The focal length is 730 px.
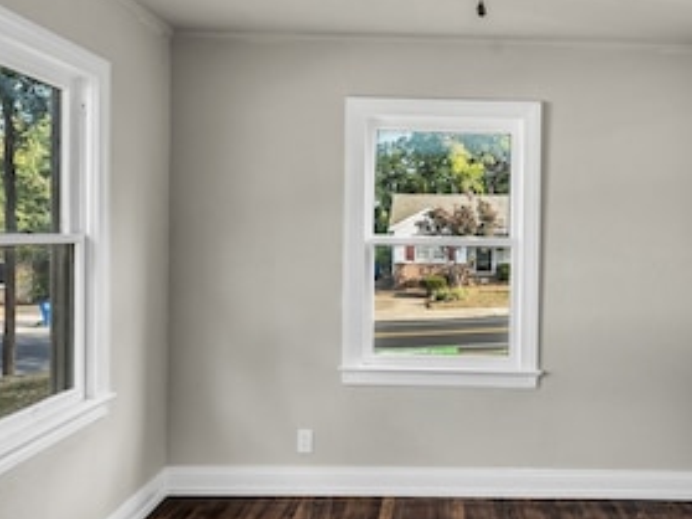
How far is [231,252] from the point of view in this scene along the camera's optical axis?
13.5ft

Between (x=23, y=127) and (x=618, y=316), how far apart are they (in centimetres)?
295

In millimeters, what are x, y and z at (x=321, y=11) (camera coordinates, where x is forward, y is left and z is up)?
(3580, 95, 1190)

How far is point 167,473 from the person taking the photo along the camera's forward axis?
4129 millimetres

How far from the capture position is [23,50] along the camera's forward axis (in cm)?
291

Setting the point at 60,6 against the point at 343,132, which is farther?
the point at 343,132

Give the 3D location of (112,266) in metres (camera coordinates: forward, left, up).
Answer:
(3.55, 1.04, -0.04)

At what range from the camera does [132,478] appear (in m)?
3.77

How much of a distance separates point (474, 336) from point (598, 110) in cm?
142

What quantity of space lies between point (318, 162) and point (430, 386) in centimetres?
137

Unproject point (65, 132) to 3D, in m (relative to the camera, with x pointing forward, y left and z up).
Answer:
(3.32, 1.16, 0.53)

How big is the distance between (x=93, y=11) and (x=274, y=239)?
1.39 m

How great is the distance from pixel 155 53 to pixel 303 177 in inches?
38.0

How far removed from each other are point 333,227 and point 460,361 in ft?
3.34

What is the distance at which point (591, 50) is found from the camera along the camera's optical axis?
3.83 meters

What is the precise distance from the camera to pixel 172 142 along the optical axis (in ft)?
13.6

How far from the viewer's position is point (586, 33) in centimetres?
366

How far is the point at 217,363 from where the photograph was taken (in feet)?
13.5

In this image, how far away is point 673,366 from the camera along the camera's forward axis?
3.77 meters

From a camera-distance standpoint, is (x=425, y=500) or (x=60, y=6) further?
(x=425, y=500)
